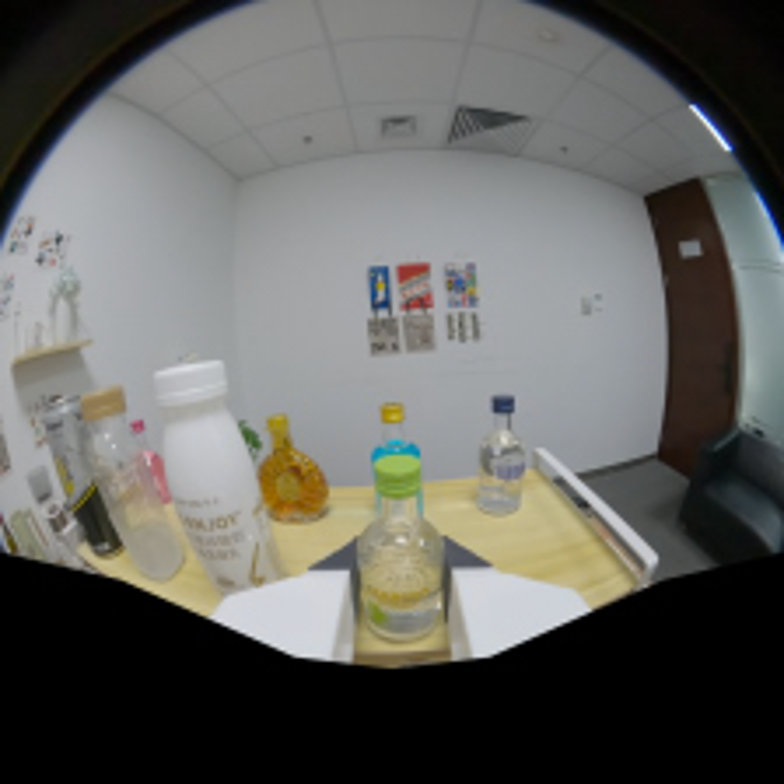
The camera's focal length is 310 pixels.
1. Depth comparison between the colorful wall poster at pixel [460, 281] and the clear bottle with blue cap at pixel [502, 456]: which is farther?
colorful wall poster
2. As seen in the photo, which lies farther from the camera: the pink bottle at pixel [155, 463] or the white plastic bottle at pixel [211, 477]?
pink bottle
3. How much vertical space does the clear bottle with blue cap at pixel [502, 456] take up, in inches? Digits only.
3.7
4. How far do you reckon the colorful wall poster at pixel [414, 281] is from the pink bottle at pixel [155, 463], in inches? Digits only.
71.5
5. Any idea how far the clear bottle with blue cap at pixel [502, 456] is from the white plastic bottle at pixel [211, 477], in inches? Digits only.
7.8
